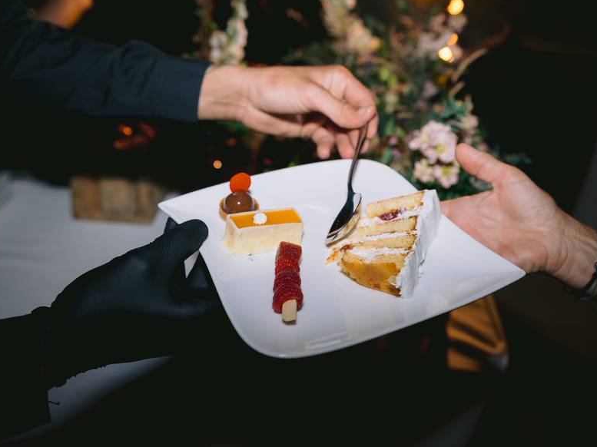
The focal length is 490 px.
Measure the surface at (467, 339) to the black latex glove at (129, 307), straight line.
about 46.2 cm
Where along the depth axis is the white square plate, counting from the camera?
about 45.4 cm
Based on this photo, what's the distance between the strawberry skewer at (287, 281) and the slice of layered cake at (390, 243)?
about 12.1 cm
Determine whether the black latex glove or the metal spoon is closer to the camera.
the black latex glove
